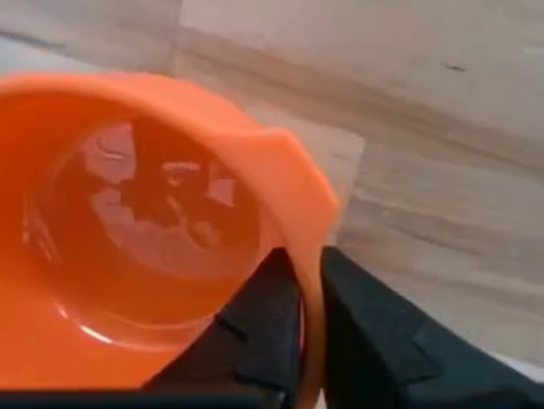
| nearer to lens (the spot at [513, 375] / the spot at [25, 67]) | spot at [513, 375] |
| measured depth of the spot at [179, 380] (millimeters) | 60 |
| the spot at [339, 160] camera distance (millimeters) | 136 |
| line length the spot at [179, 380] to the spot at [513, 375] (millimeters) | 36 |
